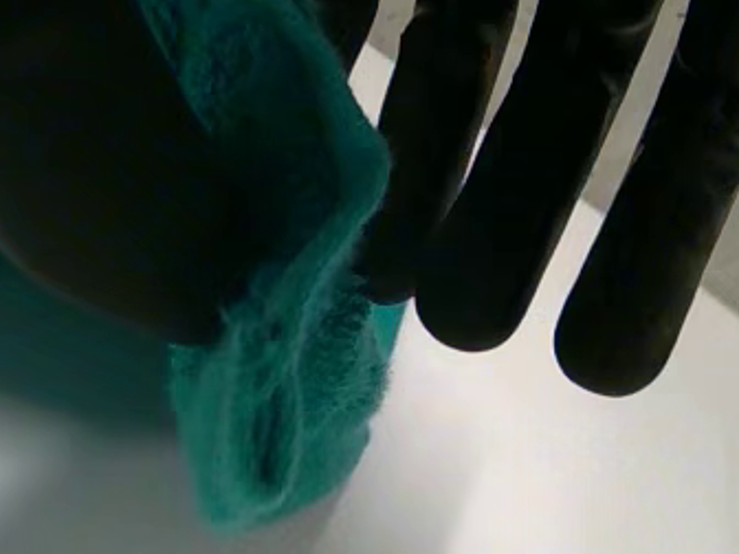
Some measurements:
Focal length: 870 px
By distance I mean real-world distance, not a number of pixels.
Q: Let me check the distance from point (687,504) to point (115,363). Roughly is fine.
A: 10in
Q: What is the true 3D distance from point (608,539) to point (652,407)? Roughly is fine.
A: 5in
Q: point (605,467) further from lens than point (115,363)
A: Yes
